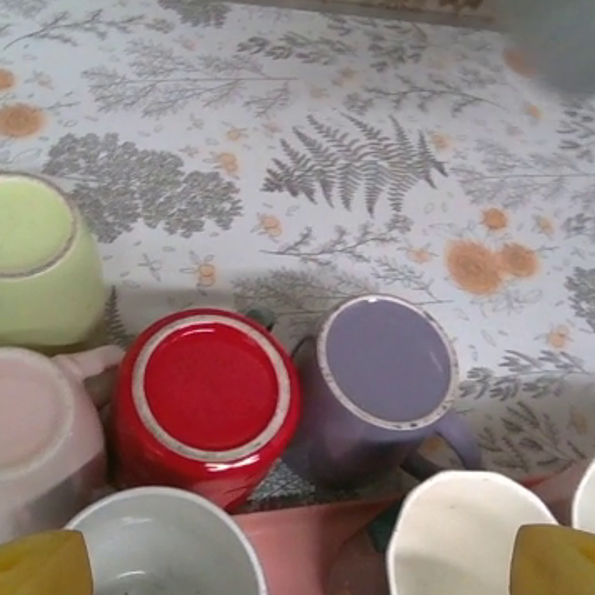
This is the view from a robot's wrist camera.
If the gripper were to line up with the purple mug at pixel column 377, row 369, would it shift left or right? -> Right.
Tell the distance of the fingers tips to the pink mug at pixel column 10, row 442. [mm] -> Approximately 178 millimetres.
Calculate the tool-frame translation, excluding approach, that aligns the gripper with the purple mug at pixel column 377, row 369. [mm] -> Right by 40 millimetres, then down by 86 millimetres.
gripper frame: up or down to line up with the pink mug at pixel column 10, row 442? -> Down.
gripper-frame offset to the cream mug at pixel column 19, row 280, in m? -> Left by 0.114 metres, then down by 0.031 metres, then forward by 0.179 metres.
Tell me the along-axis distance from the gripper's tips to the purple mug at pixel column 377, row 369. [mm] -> Approximately 202 millimetres.
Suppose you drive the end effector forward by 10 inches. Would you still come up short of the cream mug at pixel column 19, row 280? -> Nope.
